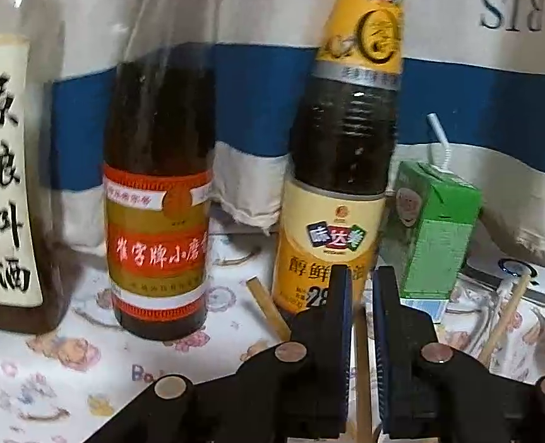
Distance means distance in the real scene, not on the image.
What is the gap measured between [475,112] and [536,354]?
0.922 feet

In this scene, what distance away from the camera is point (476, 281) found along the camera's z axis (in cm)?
31.4

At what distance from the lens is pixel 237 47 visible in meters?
0.21

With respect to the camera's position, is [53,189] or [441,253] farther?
[441,253]

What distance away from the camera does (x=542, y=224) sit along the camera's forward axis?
21.2 centimetres

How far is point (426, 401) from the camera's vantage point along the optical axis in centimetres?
7.0

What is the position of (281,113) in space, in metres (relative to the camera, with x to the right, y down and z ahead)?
(0.004, -0.062, 0.217)

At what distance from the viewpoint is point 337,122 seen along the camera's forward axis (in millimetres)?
197

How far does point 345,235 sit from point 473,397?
155 mm

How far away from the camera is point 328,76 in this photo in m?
0.19

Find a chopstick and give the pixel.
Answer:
[364, 392]

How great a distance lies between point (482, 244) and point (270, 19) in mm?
314

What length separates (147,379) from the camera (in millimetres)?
196

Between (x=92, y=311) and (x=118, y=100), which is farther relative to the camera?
(x=92, y=311)

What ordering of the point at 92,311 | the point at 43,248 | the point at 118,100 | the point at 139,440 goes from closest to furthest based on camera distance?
the point at 139,440 → the point at 118,100 → the point at 43,248 → the point at 92,311

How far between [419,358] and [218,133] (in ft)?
0.66

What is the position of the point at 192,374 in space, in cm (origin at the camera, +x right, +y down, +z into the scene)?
(-4.7, 8.5, 20.3)

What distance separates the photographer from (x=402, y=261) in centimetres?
25.7
